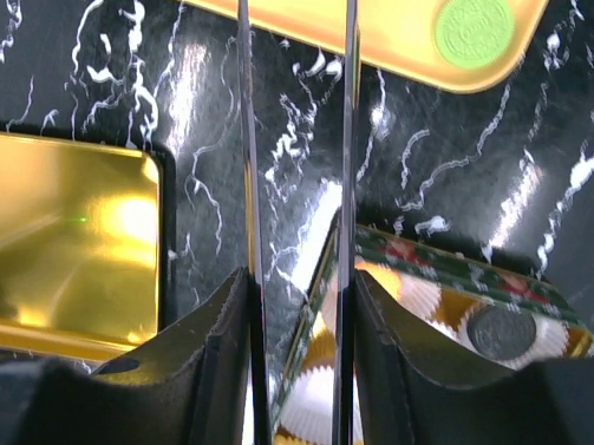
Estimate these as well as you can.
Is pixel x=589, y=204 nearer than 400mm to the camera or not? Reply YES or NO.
YES

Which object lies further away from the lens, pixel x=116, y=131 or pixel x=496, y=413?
Pixel x=116, y=131 sits farther back.

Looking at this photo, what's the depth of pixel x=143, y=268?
I'd say 347mm.

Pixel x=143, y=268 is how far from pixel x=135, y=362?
I get 285mm.

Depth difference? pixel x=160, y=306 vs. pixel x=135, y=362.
Pixel x=160, y=306 sits 281mm further back.

